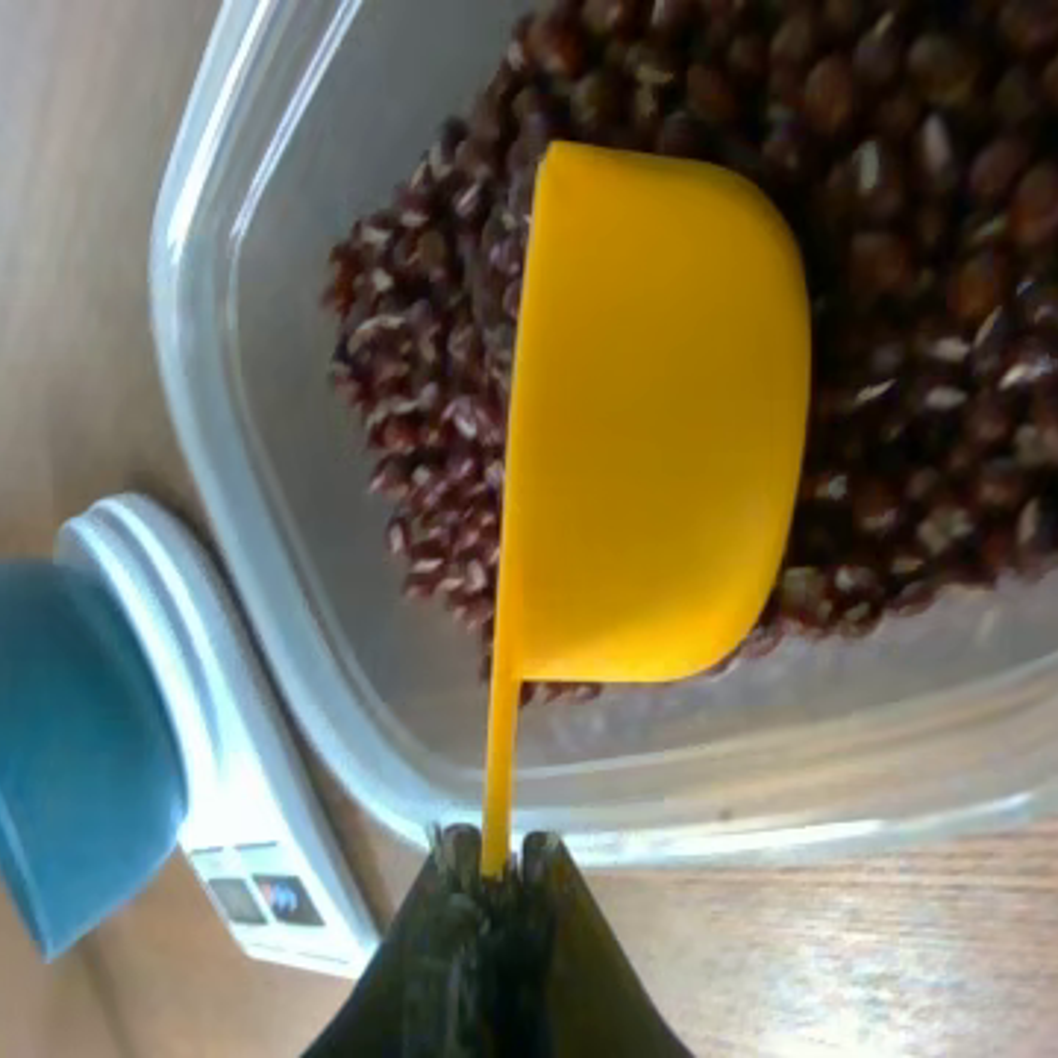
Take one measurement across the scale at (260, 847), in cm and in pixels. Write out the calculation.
Physical size ≈ 21.8 cm
Edge pixels: (111, 496), (314, 972)
Size in the image = √((314 - 111)² + (972 - 496)²) = 517 px
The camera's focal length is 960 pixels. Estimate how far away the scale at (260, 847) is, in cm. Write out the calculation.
Distance from the camera = focal length × physical size / size in the image = 960 × 21.8 / 517 = 40.5 cm
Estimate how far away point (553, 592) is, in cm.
9.5
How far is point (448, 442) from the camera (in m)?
0.162
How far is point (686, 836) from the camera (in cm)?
10.2
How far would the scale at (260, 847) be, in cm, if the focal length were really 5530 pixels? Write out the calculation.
Distance from the camera = focal length × physical size / size in the image = 5530 × 21.8 / 517 = 233.2 cm
